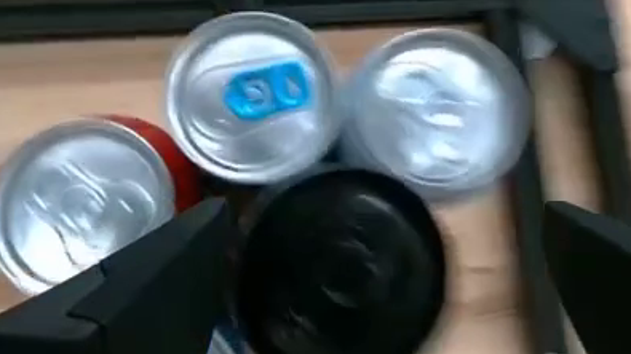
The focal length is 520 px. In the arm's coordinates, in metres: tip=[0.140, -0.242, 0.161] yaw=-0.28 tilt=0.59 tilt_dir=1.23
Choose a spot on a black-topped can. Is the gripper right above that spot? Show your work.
Black-topped can: pixel (341, 262)
Where the gripper would land: (388, 224)
Error right in the picture: about -0.012 m
Error up in the picture: about -0.009 m
Picture right, in the arm's axes = (cos(yaw), sin(yaw)) = (cos(-0.28), sin(-0.28)) = (0.961, -0.276)
Picture up, in the arm's axes = (-sin(yaw), cos(yaw)) = (0.276, 0.961)
Move = error right * picture right + error up * picture up = -0.012 * (0.961, -0.276) + (-0.009) * (0.276, 0.961) = (-0.014, -0.005) m
Target = tip + move = (0.140, -0.242) + (-0.014, -0.005) = (0.126, -0.247) m
Distance to move = sqrt((-0.014)^2 + (-0.005)^2) = 0.015 m
Lined up (within 0.02 m)? 0.015 < 0.02, so yes
